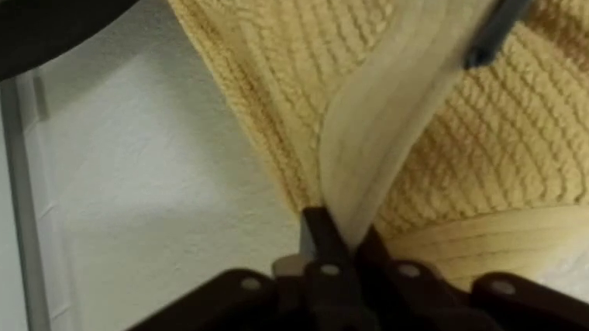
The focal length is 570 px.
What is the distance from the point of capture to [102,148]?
0.535 meters

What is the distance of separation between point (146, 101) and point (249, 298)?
416 mm

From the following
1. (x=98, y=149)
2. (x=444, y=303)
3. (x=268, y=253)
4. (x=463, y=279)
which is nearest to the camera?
(x=444, y=303)

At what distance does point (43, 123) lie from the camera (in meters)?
0.606

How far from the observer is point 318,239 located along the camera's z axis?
0.149 m

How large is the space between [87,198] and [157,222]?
0.110 metres

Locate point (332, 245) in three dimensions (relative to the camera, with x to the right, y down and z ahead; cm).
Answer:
(0.9, 2.0, 14.4)

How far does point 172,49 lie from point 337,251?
0.386 m

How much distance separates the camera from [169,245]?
465 millimetres

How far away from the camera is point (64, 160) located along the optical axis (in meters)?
0.576

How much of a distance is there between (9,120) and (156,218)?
0.994ft

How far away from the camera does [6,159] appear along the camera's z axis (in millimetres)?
651

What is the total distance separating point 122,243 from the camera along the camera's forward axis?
1.650 ft

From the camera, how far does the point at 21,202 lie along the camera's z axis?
618 mm

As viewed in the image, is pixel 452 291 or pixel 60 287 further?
pixel 60 287

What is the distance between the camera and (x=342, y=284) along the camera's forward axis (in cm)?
12.4

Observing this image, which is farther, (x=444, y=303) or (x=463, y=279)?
(x=463, y=279)

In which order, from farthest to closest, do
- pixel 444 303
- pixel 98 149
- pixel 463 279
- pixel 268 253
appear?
pixel 98 149 > pixel 268 253 > pixel 463 279 > pixel 444 303

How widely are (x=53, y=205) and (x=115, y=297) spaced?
0.142 m

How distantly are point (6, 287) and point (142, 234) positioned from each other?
0.251 m

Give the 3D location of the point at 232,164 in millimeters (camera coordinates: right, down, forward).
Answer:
(-47, -1, 430)

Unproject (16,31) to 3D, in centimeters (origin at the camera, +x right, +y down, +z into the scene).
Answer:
(-20.7, -10.0, 40.8)

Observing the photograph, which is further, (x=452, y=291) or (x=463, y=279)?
(x=463, y=279)
